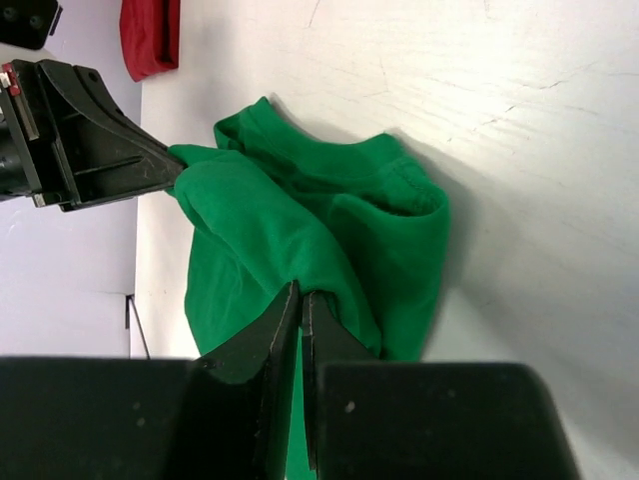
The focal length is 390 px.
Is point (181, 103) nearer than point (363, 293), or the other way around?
point (363, 293)

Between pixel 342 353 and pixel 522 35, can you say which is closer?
pixel 342 353

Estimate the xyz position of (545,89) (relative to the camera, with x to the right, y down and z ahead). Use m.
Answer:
(0.072, -0.050, 0.123)

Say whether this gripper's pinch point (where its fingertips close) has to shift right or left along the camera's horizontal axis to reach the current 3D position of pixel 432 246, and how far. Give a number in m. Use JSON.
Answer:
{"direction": "right", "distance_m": 0.050}

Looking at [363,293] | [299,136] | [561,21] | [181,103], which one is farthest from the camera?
[181,103]

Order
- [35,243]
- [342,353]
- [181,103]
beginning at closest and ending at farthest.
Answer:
[342,353] < [181,103] < [35,243]

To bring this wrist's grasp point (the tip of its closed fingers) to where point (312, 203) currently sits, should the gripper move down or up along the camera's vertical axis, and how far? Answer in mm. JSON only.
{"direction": "up", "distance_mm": 39}

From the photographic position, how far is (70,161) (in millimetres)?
271

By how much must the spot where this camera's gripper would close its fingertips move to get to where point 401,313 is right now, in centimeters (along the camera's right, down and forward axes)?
(4.1, 1.2, 1.4)

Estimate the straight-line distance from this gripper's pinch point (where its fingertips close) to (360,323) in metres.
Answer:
0.026

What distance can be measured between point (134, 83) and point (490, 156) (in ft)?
2.388

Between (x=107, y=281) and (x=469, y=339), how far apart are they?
2.917ft

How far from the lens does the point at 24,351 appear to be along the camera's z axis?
83.4 cm

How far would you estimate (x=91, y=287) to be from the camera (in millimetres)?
851

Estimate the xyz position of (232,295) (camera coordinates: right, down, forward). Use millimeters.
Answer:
(-58, 33, 259)

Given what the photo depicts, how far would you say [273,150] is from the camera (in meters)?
0.244

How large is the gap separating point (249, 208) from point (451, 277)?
0.091 m

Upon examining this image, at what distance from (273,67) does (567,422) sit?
0.259 meters

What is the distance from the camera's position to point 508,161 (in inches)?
5.28

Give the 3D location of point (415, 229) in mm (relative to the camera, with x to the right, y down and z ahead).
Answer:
(37, -6, 150)

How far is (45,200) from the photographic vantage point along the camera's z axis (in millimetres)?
260

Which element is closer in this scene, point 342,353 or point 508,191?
point 342,353

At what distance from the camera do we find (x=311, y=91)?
23.3cm

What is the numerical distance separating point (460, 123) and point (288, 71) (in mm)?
146

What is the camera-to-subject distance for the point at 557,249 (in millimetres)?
122

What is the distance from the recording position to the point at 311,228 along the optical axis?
0.531 feet

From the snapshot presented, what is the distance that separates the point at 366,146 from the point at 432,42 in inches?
2.01
